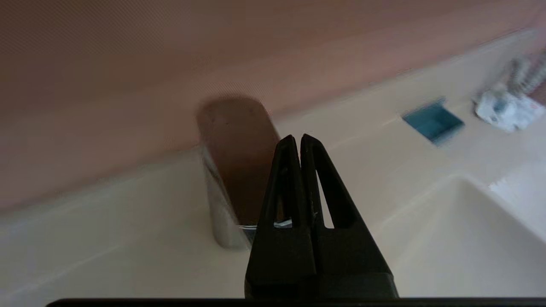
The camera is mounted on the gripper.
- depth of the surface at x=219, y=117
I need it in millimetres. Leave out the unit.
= 188
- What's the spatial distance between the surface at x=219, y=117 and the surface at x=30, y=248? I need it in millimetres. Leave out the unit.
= 206
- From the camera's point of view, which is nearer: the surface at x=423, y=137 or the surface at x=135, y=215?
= surface at x=135, y=215
